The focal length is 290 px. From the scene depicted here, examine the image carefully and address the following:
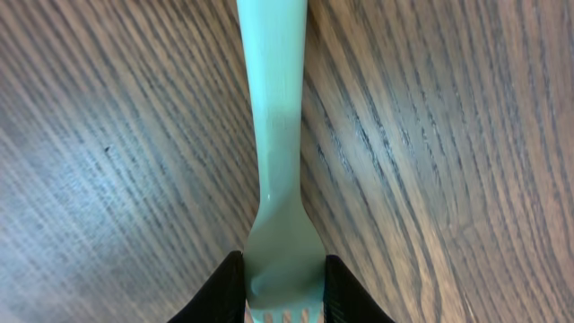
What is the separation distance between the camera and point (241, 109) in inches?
3.68

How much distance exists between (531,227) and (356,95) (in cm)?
9.0

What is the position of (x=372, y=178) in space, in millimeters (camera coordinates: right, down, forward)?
(30, 6, 103)

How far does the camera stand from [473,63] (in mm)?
93

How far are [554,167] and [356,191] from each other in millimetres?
75

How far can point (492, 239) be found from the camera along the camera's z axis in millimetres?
114

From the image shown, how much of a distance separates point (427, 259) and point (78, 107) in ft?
0.446

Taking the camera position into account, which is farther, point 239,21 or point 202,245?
point 202,245

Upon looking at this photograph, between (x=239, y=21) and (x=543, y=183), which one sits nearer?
(x=239, y=21)

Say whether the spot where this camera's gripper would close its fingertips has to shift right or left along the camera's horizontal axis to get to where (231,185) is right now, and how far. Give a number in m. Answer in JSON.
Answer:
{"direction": "left", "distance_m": 0.019}

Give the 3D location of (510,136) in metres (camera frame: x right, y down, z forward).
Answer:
(0.078, -0.009, 0.102)

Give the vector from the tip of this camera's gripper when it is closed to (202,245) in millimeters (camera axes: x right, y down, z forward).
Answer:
(-31, -3, 12)

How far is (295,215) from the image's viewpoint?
94 millimetres

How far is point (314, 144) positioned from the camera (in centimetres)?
9.8

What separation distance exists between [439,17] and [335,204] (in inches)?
2.70

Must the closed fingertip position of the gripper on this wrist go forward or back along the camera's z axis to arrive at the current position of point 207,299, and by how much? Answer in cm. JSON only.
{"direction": "back", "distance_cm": 3.2}

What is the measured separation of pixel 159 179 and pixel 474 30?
113 mm

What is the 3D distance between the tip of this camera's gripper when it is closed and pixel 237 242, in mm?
23

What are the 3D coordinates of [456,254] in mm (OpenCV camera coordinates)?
(67, 37, 115)

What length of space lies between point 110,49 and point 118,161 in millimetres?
35

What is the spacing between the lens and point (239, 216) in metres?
0.105

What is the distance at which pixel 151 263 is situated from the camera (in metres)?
0.109

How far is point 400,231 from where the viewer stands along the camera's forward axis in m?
0.111

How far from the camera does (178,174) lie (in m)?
0.099

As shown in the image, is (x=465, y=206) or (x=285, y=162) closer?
(x=285, y=162)
